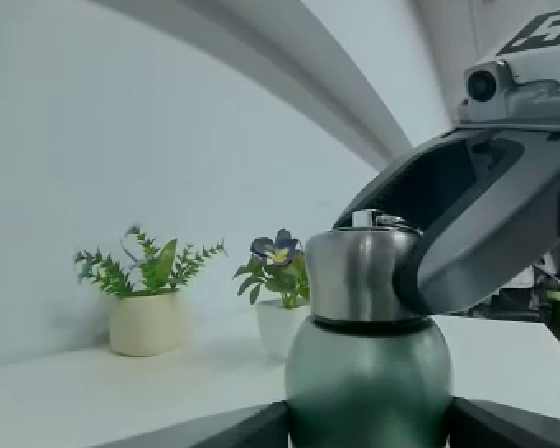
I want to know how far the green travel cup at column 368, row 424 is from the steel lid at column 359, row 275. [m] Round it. It comes to 0.05 meters.
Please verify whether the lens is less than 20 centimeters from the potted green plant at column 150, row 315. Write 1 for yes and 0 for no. 0
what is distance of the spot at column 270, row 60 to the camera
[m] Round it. Maybe 0.69 meters.
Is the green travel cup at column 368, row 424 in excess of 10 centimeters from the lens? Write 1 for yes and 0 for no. 0
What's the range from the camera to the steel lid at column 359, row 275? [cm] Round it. 7 centimeters, roughly.
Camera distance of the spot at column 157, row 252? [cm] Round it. Depth: 40 centimeters.
